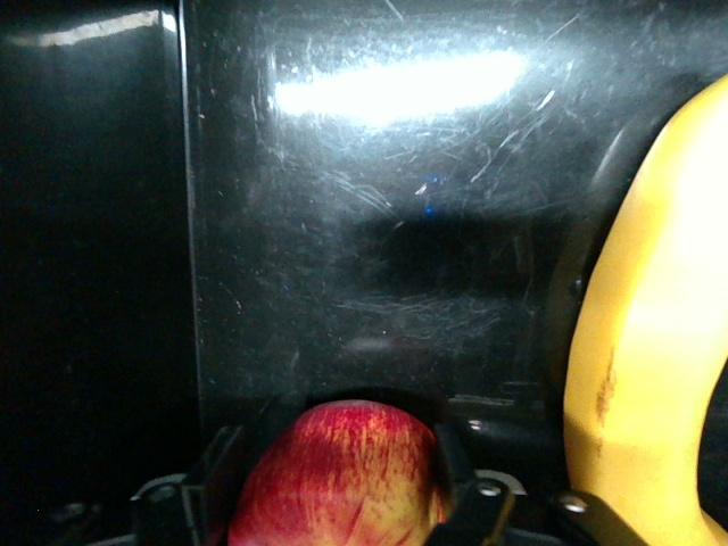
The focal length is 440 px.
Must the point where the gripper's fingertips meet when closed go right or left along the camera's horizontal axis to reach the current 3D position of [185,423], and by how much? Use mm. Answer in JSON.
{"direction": "left", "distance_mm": 65}

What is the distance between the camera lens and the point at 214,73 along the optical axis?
15.6cm

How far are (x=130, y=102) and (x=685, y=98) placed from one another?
173 millimetres

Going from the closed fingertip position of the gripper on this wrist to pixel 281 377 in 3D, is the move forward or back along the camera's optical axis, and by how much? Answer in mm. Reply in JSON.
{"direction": "forward", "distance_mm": 19}

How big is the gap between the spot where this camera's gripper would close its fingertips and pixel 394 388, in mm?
30

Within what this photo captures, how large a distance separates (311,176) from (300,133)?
1.5 centimetres

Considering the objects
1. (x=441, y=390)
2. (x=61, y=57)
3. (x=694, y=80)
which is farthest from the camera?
(x=441, y=390)

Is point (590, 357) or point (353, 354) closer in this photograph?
point (590, 357)

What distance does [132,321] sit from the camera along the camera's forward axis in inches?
5.82

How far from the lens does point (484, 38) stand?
0.140 meters

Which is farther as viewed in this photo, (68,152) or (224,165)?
(224,165)

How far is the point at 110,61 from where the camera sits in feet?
0.426

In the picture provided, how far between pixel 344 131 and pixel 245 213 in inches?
1.93

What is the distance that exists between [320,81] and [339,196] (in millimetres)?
40

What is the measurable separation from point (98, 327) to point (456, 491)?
11.5cm

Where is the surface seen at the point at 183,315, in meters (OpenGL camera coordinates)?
(-0.073, -0.015, -0.174)

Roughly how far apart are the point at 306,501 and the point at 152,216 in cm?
10.6

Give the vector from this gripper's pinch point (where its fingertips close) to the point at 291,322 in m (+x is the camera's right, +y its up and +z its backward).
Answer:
(-0.020, 0.044, -0.013)

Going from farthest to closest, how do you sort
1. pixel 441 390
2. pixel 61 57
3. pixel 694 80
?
pixel 441 390 > pixel 694 80 > pixel 61 57

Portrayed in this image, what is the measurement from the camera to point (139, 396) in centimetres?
15.4

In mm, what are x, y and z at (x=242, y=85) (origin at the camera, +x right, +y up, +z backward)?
(-45, 69, -157)

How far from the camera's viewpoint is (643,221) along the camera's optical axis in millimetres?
123

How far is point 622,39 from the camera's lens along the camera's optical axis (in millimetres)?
134

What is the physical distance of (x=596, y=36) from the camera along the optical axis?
0.135 m

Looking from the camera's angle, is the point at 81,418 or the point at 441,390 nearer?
the point at 81,418

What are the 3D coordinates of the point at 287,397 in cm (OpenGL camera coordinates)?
(-3.4, -5.0, -18.5)

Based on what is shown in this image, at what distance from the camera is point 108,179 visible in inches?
5.19
